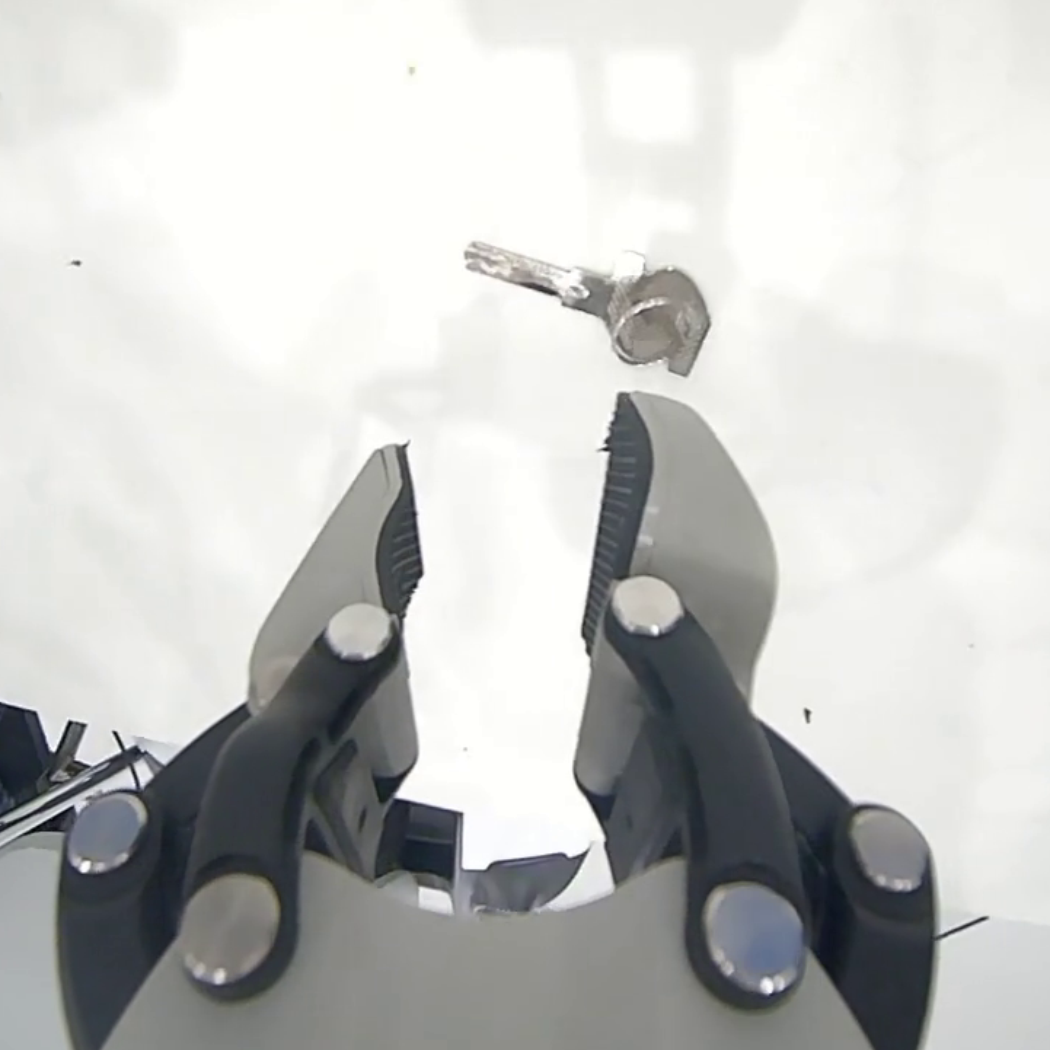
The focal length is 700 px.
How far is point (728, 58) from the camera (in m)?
0.146
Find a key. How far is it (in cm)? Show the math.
Location: (600, 300)
Edge pixels: (482, 276), (707, 329)
Span in the image = √((707 − 482)² + (329 − 276)²) = 231 px
Physical span ≈ 6.0 cm
Distance = focal length × physical span ÷ span in the image = 700 × 6.0 ÷ 231 = 18.2 cm
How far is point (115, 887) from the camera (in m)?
0.064
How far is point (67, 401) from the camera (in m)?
0.233
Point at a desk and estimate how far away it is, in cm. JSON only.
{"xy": [921, 75], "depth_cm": 13.9}
